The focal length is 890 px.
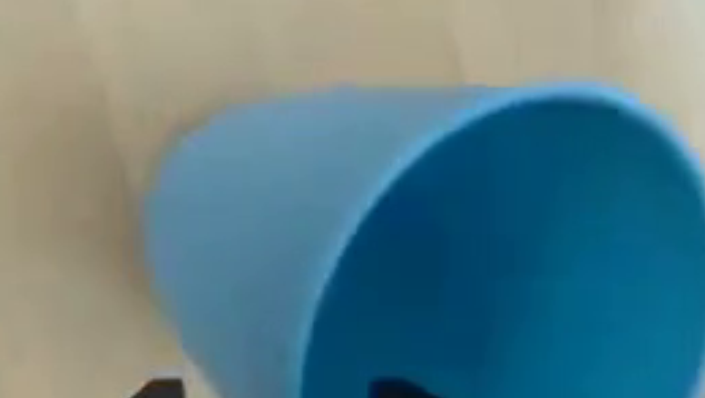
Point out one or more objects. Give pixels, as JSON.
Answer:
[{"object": "cup", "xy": [455, 317]}]

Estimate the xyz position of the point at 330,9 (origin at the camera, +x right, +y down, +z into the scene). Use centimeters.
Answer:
(-0.6, -4.2, 20.5)

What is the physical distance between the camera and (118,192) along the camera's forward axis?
185mm

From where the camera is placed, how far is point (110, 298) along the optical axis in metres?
0.186

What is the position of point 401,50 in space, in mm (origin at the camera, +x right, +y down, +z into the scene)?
(10, -34, 217)

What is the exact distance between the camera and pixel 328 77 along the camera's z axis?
20.8 cm

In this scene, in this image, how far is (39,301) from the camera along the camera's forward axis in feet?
0.587

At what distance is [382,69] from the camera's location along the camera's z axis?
215 mm

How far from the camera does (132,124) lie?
184 mm

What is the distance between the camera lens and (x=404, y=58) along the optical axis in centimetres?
21.8

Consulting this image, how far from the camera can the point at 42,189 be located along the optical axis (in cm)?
17.6
